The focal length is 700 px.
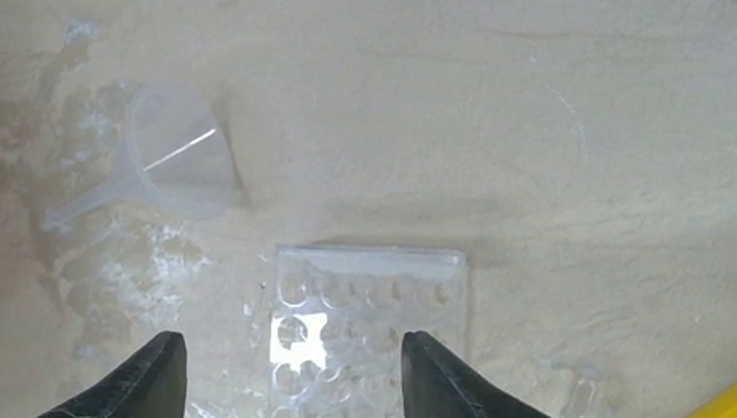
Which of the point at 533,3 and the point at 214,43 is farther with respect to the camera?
the point at 214,43

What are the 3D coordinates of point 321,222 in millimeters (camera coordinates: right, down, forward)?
(-22, 7, 319)

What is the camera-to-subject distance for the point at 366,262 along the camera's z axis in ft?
1.018

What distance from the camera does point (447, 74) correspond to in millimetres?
313

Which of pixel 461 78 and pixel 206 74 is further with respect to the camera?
pixel 206 74

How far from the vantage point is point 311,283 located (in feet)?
1.038

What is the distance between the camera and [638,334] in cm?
28.5

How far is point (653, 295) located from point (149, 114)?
0.245m

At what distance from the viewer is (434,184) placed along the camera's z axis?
1.015 ft

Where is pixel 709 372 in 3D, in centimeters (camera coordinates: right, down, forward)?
(13.2, 6.4, 27.8)

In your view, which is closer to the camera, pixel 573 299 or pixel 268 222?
pixel 573 299

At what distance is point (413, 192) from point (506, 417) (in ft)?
0.714

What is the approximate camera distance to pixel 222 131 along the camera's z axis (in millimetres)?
335

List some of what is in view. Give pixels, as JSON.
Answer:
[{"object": "clear funnel", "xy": [177, 168]}, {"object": "clear rack", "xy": [361, 407]}]

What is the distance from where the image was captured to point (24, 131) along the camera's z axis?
36.1 centimetres

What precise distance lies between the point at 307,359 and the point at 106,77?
0.586 ft

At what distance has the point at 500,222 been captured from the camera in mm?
301

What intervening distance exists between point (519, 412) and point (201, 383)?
0.254m
